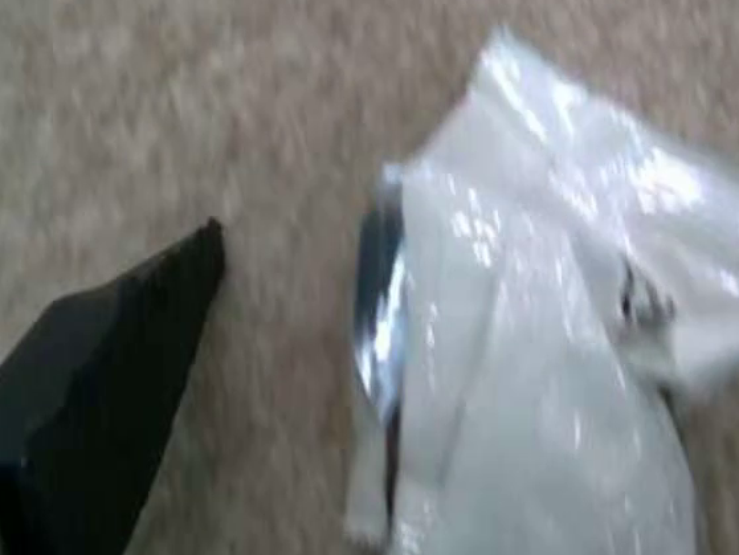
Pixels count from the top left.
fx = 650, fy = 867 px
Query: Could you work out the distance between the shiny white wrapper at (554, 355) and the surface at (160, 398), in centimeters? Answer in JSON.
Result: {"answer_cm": 6.0}
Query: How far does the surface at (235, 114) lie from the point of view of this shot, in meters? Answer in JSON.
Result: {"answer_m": 0.136}
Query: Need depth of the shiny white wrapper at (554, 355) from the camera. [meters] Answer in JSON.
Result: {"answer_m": 0.091}
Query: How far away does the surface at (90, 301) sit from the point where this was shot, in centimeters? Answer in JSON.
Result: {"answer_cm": 9.5}
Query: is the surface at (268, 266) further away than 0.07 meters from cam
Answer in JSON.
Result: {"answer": true}
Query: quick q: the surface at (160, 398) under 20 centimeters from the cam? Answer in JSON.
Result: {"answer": true}
